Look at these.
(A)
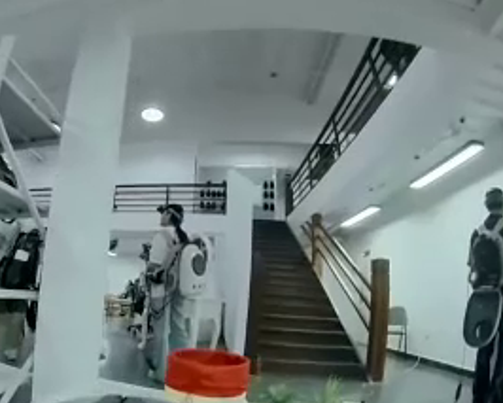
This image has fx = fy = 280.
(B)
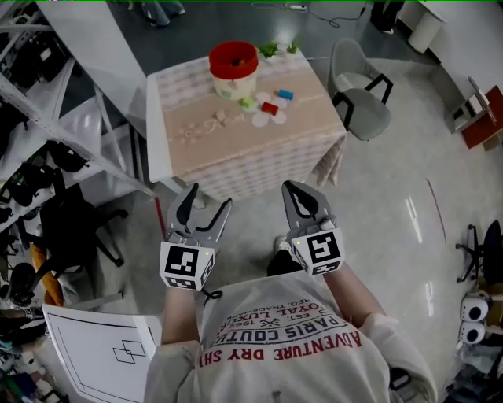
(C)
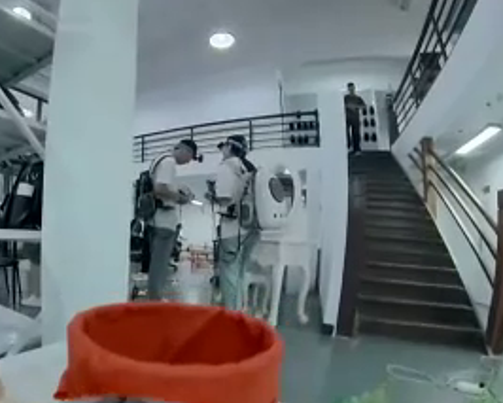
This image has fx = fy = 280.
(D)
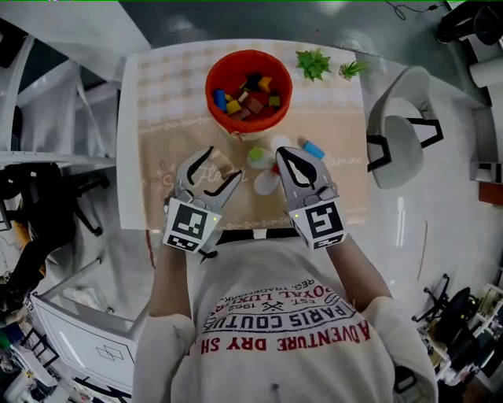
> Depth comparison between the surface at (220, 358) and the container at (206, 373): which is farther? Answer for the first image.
the surface at (220, 358)
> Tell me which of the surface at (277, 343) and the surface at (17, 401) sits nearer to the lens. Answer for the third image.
Should be the surface at (277, 343).
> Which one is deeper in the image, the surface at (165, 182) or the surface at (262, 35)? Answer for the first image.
That would be the surface at (165, 182).
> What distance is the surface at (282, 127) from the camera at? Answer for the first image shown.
Somewhere near 7.54 m.
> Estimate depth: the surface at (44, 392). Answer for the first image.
The camera is 0.77 m from the surface at (44, 392).
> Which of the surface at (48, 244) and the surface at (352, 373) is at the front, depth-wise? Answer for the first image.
It looks like the surface at (48, 244) is nearer.
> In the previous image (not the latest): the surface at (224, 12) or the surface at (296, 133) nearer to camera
The surface at (224, 12) is nearer.
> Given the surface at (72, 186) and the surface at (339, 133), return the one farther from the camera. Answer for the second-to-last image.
The surface at (339, 133).
